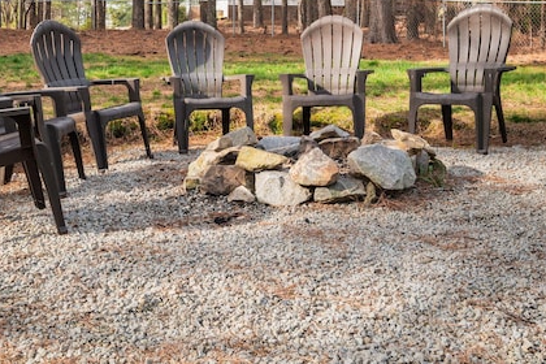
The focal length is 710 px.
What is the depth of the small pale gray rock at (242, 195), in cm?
397.7
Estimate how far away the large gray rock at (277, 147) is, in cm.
451.2
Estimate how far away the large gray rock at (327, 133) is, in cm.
473.8
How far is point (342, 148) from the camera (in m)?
4.50
